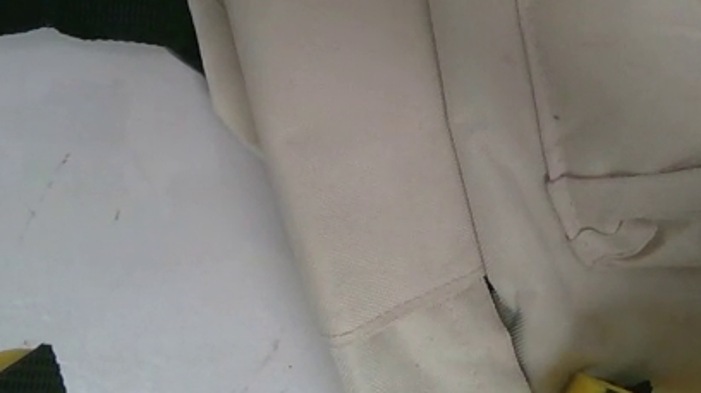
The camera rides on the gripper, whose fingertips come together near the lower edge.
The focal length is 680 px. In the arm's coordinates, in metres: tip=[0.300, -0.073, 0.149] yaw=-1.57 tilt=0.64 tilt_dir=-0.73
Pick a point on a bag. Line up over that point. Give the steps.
Bag: at (562, 21)
Spot straight below the gripper: (207, 247)
Gap right in the image ≈ 0.095 m
Gap up in the image ≈ 0.068 m
Image right, in the arm's axes = (cos(yaw), sin(yaw)) = (cos(-1.57), sin(-1.57)) = (0.001, -1.000)
Image up, in the arm's axes = (-sin(yaw), cos(yaw)) = (1.000, 0.001)
Move = gap right · image right + gap up · image up = 0.095 · (0.001, -1.000) + 0.068 · (1.000, 0.001) = (0.068, -0.095) m
New position = tip + move = (0.300, -0.073) + (0.068, -0.095) = (0.368, -0.168) m
Distance to move = √(0.068² + (-0.095)²) = 0.117 m
Lined up before the move (within 0.02 m)? 0.117 ≥ 0.02, so no
